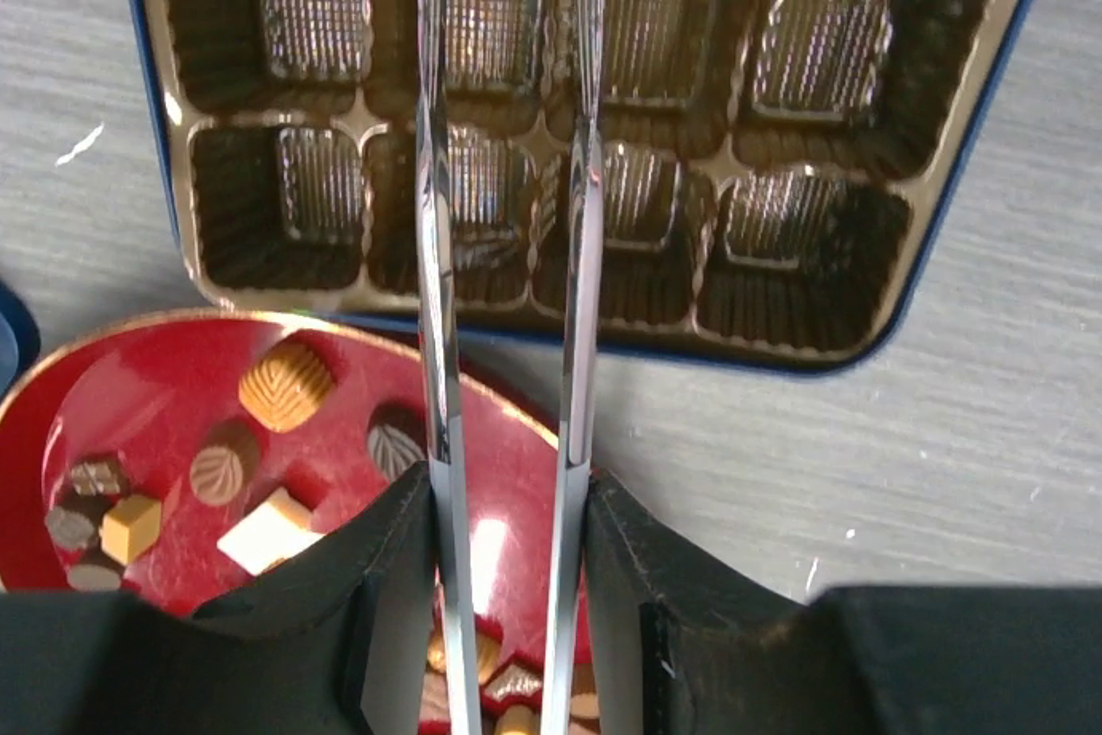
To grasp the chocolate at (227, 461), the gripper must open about 22 mm.
